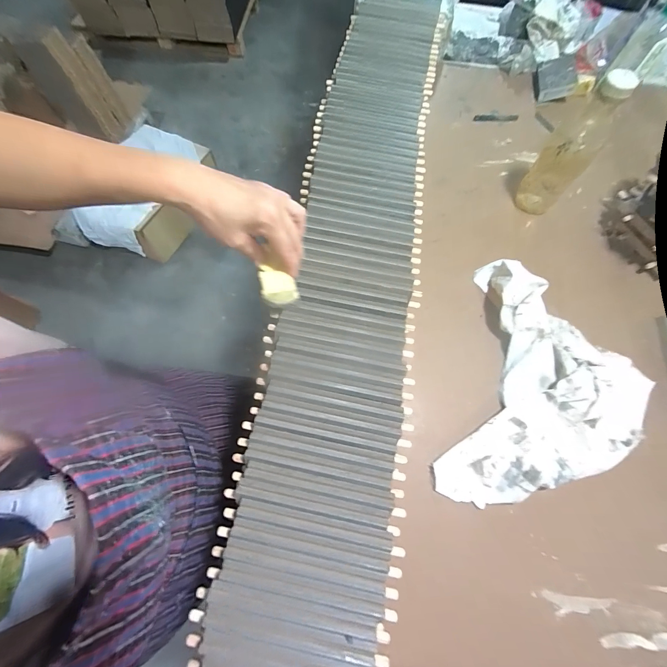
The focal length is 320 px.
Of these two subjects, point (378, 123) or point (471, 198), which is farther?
point (471, 198)

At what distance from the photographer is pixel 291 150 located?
2068mm

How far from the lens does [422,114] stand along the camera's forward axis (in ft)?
1.785

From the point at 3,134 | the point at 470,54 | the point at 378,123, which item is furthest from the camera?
the point at 470,54

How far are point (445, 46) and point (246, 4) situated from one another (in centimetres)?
189.6

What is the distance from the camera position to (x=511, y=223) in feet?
1.911

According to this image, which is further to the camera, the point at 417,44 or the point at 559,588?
the point at 417,44

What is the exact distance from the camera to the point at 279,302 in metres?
0.379

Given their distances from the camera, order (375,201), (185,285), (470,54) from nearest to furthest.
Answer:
1. (375,201)
2. (470,54)
3. (185,285)

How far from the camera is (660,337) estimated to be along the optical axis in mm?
496

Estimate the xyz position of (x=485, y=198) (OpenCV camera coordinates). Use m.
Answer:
(0.292, -0.259, 0.606)

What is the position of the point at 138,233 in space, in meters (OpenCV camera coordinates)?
(-0.859, -0.438, 1.386)

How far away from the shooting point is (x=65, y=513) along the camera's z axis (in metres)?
0.195

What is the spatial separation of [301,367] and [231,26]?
8.679 ft

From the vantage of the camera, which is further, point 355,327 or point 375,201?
point 375,201

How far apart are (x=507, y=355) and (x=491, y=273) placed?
13.9 cm

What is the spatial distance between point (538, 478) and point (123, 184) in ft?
1.821

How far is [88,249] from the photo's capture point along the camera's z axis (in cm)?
166.0

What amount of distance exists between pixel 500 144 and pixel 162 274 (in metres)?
1.580

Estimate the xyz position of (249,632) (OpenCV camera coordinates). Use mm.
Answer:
(-73, 260, 275)

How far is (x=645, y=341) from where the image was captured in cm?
49.9

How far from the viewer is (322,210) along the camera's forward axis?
43.9 cm

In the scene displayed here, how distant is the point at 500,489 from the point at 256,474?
1.019ft
